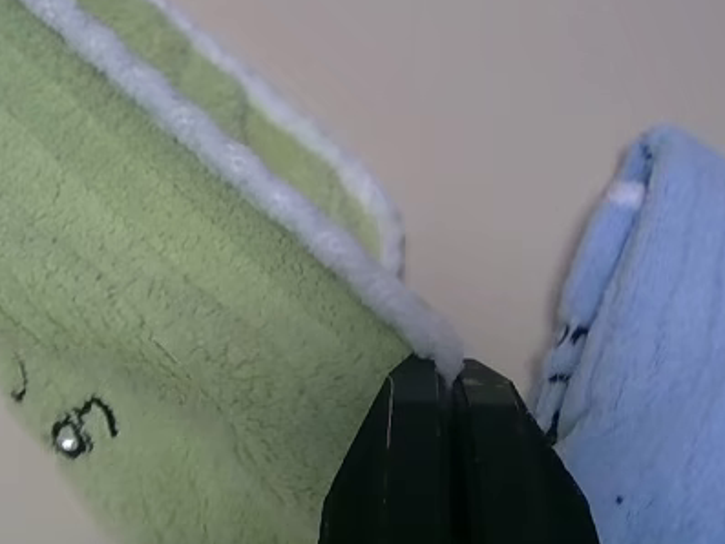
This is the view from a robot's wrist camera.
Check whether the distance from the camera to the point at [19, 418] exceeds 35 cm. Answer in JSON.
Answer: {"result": false}
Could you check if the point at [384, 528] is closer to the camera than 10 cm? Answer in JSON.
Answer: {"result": true}
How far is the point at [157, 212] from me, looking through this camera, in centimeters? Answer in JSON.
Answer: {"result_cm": 17.2}
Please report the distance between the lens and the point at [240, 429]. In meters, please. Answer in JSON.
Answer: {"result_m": 0.166}
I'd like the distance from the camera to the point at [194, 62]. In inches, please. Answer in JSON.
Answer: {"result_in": 7.5}
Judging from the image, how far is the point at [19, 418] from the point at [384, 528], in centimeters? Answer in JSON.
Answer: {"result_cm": 13.0}
